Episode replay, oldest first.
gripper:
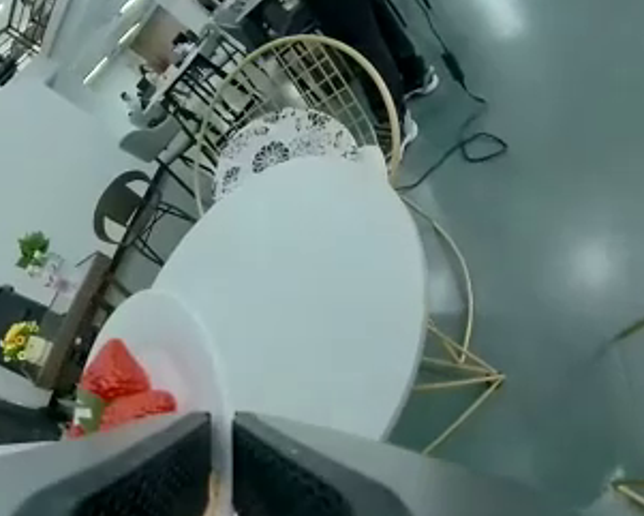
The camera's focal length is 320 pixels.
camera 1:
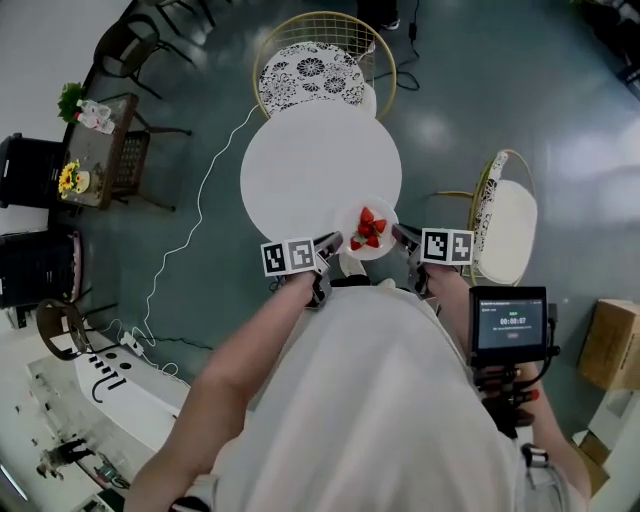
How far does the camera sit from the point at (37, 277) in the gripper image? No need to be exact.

Approximately 0.98 metres

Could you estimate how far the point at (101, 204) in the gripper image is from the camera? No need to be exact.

Approximately 1.86 metres

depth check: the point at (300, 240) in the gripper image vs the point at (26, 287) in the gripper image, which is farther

The point at (26, 287) in the gripper image

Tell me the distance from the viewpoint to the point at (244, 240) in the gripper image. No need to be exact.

Approximately 0.45 metres

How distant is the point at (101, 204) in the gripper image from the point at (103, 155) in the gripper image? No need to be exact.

Approximately 1.52 metres

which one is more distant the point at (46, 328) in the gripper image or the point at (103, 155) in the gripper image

The point at (103, 155) in the gripper image

